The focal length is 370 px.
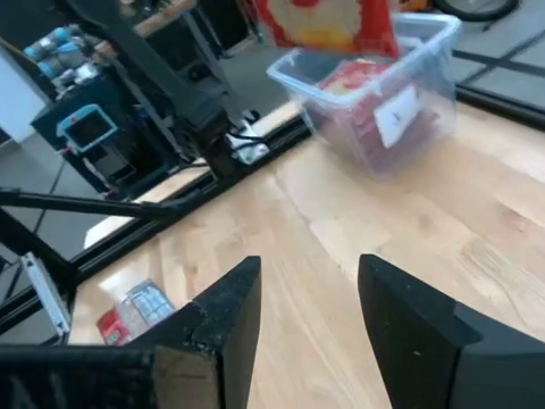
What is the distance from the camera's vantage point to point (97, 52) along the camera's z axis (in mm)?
2370

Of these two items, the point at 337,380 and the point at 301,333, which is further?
the point at 301,333

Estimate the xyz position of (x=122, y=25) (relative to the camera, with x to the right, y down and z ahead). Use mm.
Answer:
(-233, -277, 566)

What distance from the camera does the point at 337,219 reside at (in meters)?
0.499

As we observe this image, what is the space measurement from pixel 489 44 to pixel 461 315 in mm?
2684

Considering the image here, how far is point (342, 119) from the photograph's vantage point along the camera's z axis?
459 millimetres

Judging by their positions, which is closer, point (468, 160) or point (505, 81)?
point (468, 160)

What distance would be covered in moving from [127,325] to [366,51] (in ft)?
1.492

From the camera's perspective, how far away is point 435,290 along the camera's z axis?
0.080 m

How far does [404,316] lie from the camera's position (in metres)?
0.075

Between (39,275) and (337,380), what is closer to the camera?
(337,380)

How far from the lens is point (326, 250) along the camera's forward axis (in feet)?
1.533

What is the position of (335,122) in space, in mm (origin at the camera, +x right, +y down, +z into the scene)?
(84, -110, 491)

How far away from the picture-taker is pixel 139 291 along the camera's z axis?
1.834ft

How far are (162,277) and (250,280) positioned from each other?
0.534 meters

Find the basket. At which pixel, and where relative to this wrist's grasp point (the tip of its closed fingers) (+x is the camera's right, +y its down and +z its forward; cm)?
(385, 84), offset (11.9, -15.7, 31.2)

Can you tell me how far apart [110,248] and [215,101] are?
0.342 m

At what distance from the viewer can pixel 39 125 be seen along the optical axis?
232.8 cm
